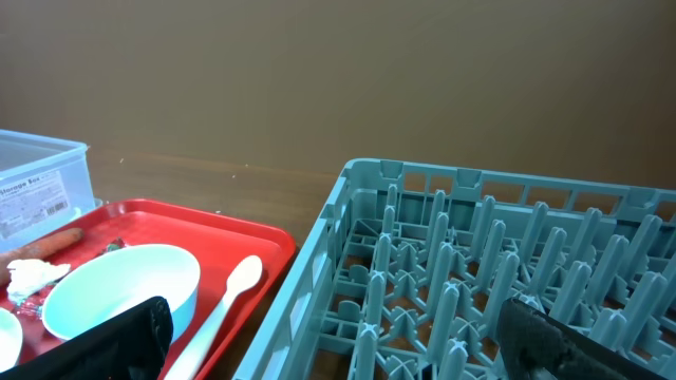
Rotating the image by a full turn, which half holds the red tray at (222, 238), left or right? Left.
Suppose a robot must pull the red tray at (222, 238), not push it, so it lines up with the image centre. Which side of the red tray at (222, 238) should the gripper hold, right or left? Right.
